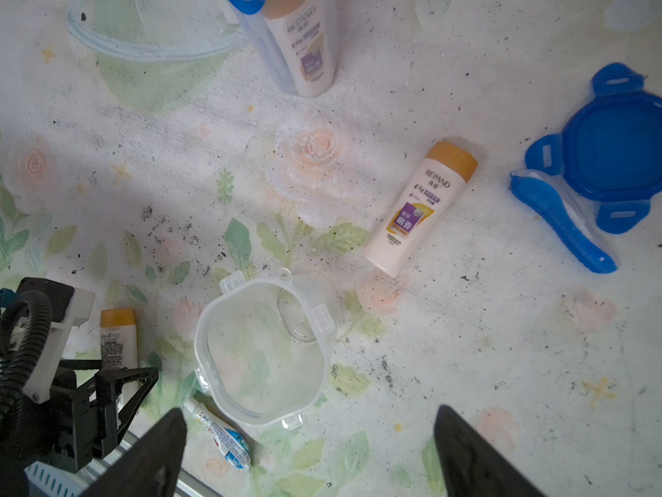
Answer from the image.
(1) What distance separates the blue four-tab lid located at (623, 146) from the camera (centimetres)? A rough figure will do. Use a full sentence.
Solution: The blue four-tab lid located at (623, 146) sits 26cm from the camera.
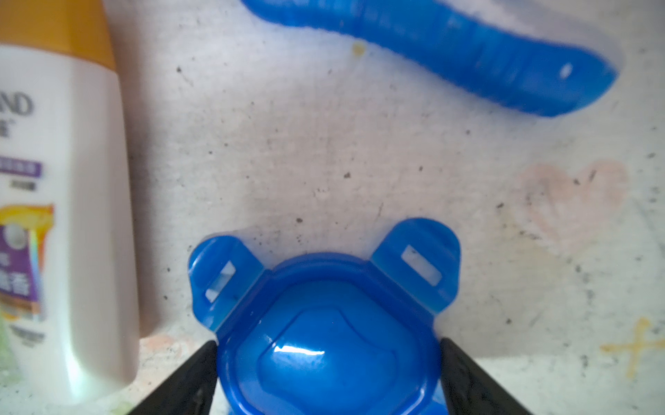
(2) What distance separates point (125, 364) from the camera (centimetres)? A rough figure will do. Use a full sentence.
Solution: Point (125, 364) sits 8cm from the camera.
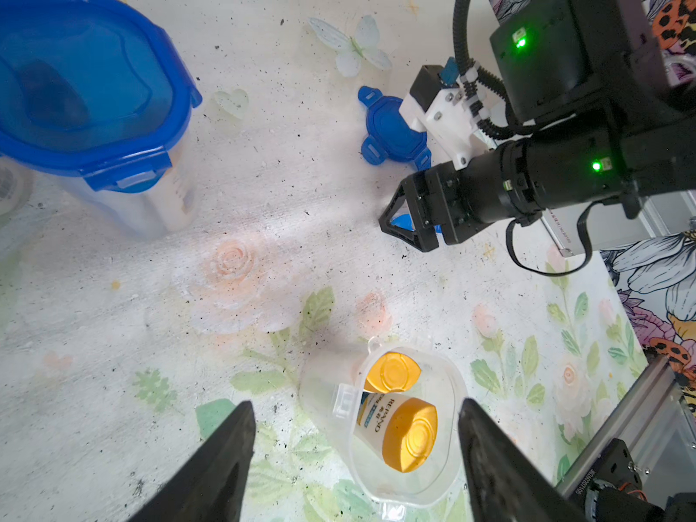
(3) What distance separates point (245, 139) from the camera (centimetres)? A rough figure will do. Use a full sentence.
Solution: Point (245, 139) sits 31cm from the camera.
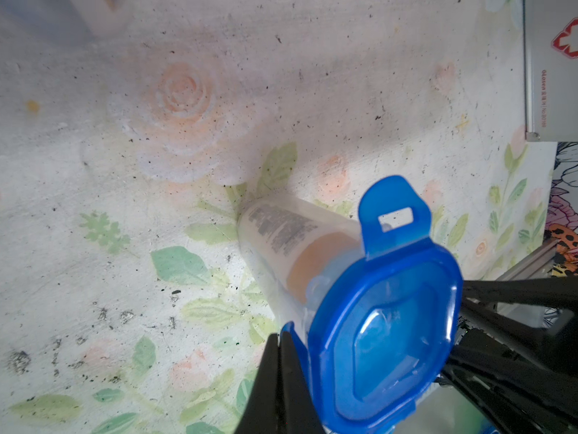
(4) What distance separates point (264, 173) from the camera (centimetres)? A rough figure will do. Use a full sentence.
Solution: Point (264, 173) sits 22cm from the camera.
